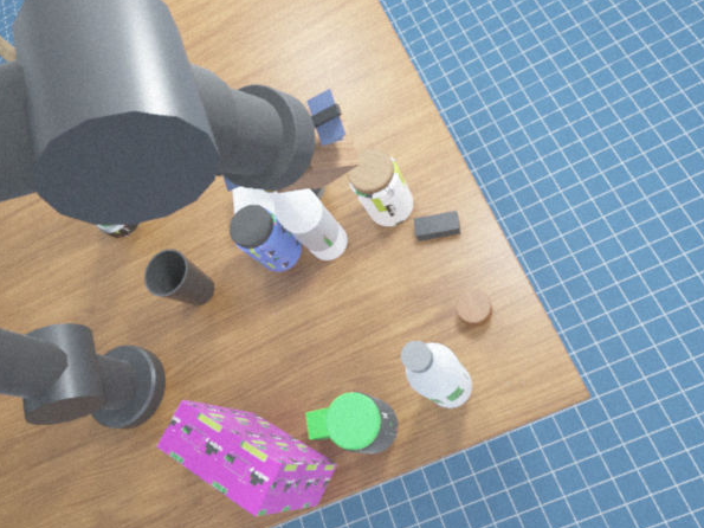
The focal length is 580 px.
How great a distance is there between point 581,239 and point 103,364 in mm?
1149

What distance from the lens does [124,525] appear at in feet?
2.822

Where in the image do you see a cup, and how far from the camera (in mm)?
[170, 276], 918 mm

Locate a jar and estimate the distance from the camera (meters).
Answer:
(381, 187), 0.771 meters

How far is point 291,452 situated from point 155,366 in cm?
30.8

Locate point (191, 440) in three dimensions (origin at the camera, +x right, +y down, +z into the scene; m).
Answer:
(-0.185, 0.203, 0.664)

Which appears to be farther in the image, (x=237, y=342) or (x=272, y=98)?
(x=237, y=342)

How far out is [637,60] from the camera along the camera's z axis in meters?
1.571

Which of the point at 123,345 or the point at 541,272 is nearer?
the point at 123,345

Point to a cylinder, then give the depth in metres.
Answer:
[473, 308], 0.778 metres

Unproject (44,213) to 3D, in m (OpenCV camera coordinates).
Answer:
(-0.594, -0.097, 1.111)

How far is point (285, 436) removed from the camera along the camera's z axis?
0.803 m

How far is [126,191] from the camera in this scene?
1.073 ft

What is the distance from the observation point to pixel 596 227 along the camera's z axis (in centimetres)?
146.3

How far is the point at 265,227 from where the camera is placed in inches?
31.94

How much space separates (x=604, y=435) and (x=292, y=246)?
0.887 m

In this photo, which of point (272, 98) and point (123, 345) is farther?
point (123, 345)

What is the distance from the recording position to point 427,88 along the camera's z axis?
1740 millimetres

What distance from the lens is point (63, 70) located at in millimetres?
289

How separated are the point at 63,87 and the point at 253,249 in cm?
54.5
